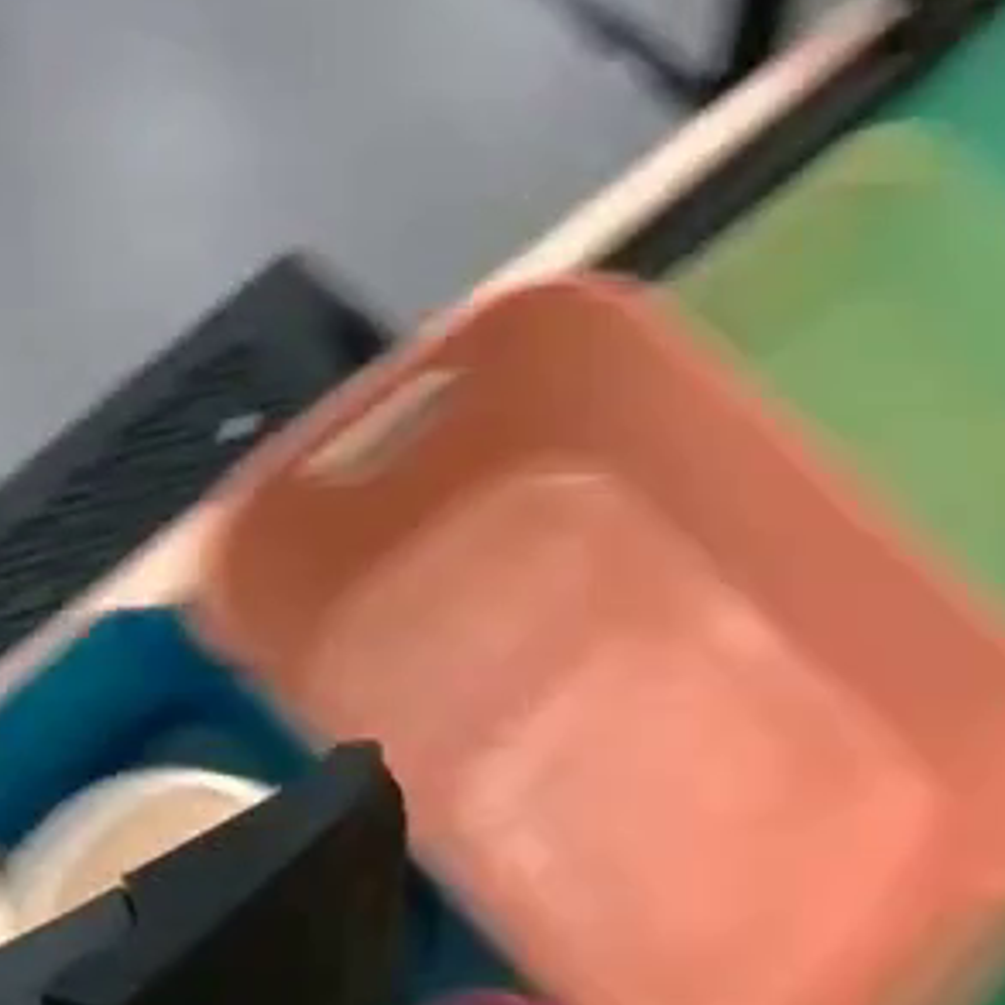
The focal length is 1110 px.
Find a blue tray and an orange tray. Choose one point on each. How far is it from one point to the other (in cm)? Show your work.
Blue tray: at (132, 704), depth ≈ 29.2 cm
Orange tray: at (742, 752), depth ≈ 33.7 cm
Difference across the image ≈ 16.6 cm
Depth difference = 33.7 - 29.2 = 4.5 cm
Straight-line distance = √(difference across the image² + depth difference²) = √(16.6² + 4.5²) = 17.2 cm
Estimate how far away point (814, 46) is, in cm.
42.8
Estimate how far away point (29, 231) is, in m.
1.308
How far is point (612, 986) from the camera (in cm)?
30.7
